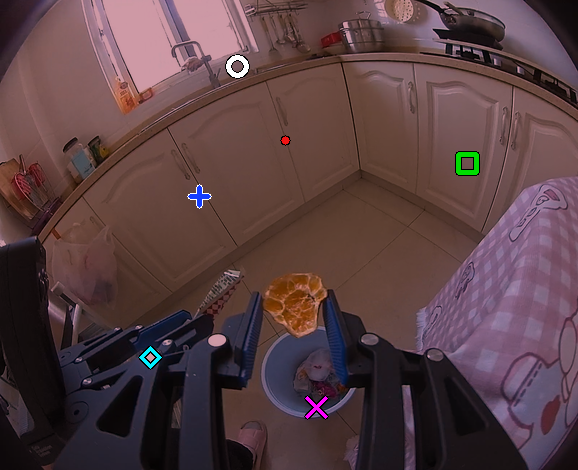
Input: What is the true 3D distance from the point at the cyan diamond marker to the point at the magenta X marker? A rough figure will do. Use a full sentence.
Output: A straight line from the point at the cyan diamond marker to the point at the magenta X marker would be 0.69 metres long.
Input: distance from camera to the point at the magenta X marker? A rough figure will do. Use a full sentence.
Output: Relative to the camera, the point at the magenta X marker sits at a depth of 0.55 metres.
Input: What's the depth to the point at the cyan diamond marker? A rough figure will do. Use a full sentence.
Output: The point at the cyan diamond marker is at a depth of 0.06 metres.
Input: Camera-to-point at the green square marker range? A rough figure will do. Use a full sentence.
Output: Looking through the camera, the point at the green square marker is about 0.63 metres away.
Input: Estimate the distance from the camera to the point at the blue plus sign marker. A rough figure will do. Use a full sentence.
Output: The distance between the camera and the point at the blue plus sign marker comes out to 0.85 metres.
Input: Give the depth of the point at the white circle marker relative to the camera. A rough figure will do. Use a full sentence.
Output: The photo places the point at the white circle marker at a depth of 1.03 metres.
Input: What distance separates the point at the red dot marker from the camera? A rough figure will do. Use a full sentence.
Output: Looking through the camera, the point at the red dot marker is about 0.91 metres away.
